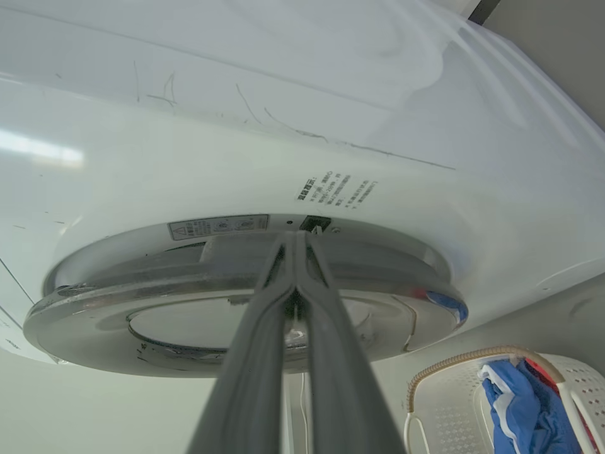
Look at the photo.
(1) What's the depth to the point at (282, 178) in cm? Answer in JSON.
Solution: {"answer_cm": 18.8}
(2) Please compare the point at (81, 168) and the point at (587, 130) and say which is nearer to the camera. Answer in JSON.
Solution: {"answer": "point at (81, 168)"}
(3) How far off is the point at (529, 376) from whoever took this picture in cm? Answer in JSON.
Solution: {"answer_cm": 44.7}
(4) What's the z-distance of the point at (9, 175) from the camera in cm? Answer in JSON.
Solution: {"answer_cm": 16.3}
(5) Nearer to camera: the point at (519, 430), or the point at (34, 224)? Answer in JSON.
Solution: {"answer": "point at (34, 224)"}
